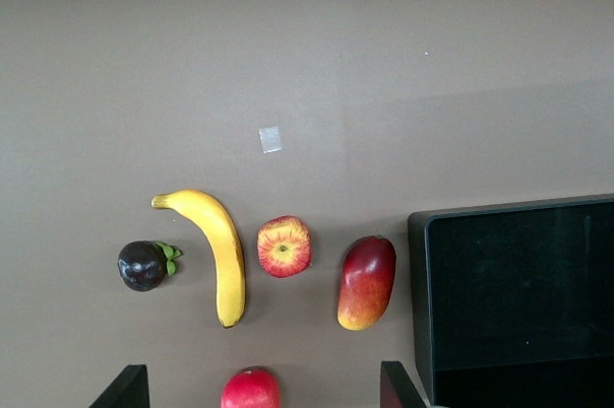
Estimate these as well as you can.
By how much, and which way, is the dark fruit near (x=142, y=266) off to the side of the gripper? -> Something like 16.6 cm to the left.
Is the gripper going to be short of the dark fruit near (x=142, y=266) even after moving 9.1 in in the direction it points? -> yes
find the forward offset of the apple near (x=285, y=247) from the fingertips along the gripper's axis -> I'd say 28.8 cm.
